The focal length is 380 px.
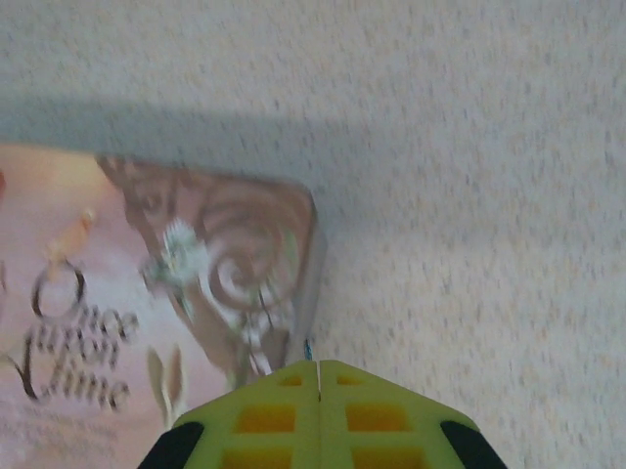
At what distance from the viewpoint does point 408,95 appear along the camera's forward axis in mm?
268

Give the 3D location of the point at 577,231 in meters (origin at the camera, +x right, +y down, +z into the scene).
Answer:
(0.162, -0.005, 0.233)

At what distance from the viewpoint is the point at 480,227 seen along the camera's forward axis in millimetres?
241

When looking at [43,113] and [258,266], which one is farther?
[43,113]

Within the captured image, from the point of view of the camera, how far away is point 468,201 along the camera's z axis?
246 mm

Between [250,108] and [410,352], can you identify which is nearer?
[410,352]

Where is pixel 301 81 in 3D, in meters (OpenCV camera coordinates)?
(-0.009, -0.116, 0.281)

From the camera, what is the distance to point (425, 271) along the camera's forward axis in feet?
0.79

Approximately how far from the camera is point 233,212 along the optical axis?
0.17 meters

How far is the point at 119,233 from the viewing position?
0.18 metres

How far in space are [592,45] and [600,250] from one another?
0.14 m

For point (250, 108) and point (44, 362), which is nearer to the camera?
point (44, 362)

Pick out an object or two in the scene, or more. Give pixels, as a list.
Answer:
- key [308,349]

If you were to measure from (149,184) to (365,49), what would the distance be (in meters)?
0.19

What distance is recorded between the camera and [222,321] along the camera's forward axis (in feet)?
0.53

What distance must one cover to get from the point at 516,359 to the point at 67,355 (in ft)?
0.77

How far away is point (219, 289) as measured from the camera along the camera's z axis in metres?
0.16

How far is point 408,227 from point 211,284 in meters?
0.14
